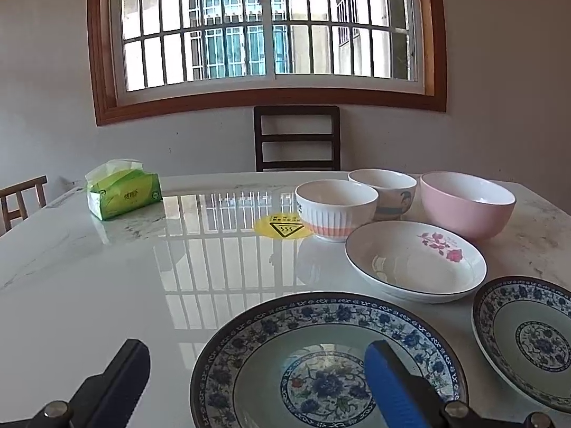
The green tissue pack would fall on which page of a book spread, right or left, if the image is printed mirrored?
(a) right
(b) left
Answer:
a
Which way, right or left, should you tell someone standing in front of the camera and facing it to turn so the green tissue pack is straight ahead?
(a) right
(b) left
Answer:
a
